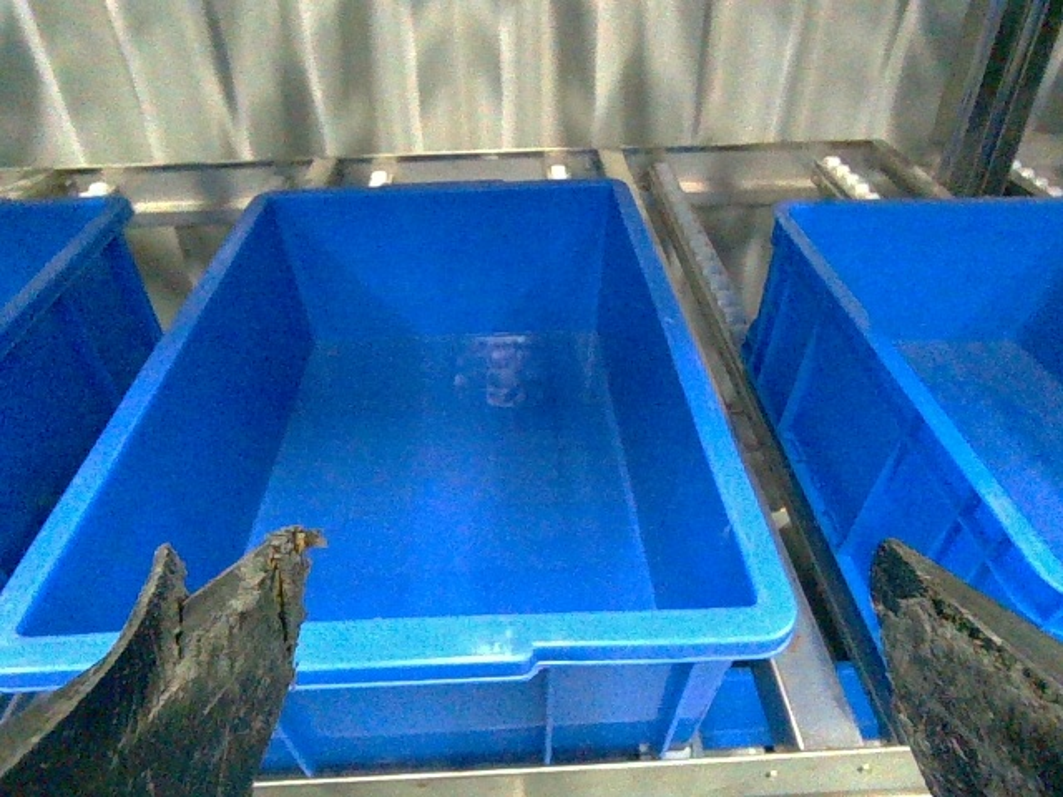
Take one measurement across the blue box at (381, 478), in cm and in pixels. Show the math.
Actual size ≈ 36.0 cm
Edge pixels: (67, 494), (739, 461)
Size in the image = √((739 - 67)² + (494 - 461)²) = 673 px
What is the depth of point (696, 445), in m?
0.403
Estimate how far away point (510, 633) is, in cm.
27.6
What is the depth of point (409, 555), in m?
0.519
